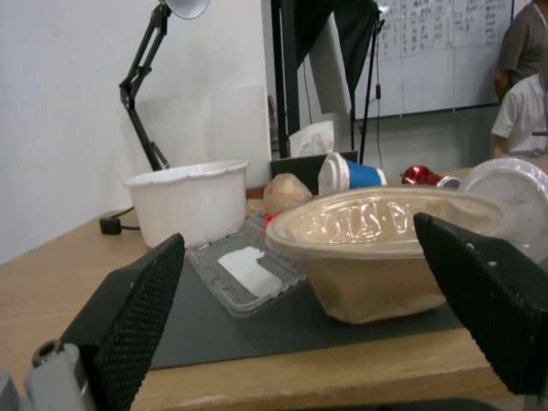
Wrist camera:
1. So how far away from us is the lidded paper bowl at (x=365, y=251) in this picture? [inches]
around 7.4 in
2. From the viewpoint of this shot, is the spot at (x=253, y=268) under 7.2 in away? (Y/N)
N
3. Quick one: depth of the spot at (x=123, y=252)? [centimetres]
around 50.0 cm
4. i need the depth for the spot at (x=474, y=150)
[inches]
around 119.3 in
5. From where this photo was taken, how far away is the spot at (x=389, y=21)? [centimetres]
around 245.9 cm
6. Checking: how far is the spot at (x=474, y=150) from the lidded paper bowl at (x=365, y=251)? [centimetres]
around 358.5 cm
